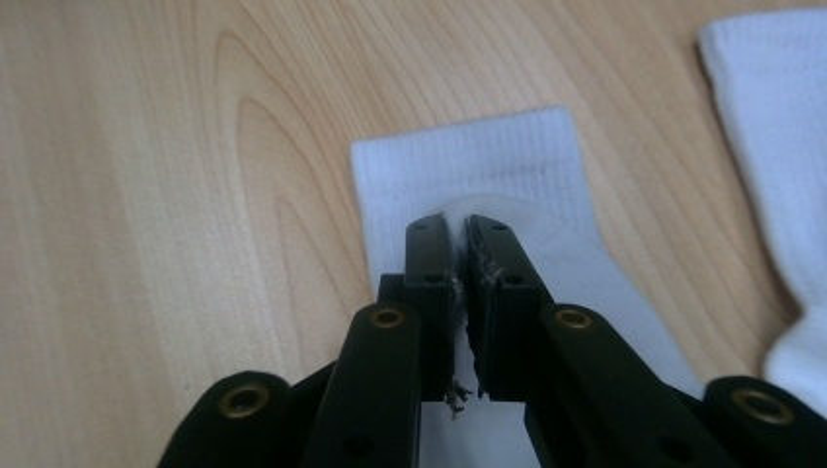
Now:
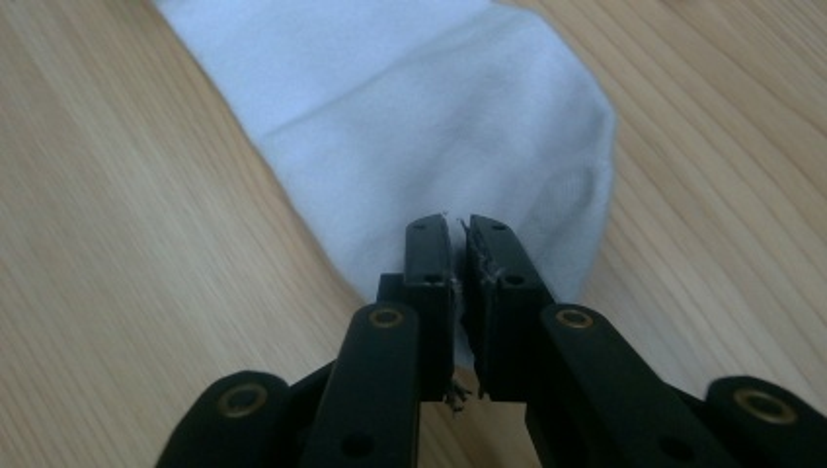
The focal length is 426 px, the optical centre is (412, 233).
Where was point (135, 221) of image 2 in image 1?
out of view
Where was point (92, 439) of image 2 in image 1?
out of view
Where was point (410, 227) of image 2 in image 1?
moved
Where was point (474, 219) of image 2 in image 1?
moved
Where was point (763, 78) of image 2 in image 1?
out of view
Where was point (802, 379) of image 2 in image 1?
out of view
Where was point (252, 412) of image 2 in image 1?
on the gripper
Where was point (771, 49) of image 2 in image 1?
out of view
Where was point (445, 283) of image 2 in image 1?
on the gripper
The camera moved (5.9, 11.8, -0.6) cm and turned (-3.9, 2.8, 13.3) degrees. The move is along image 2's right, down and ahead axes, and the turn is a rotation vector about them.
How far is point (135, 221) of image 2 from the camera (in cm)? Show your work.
In image 1: out of view, so can't triangulate
Depth: about 11.5 cm
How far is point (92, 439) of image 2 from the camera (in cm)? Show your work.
In image 1: out of view, so can't triangulate
Depth: about 10.4 cm
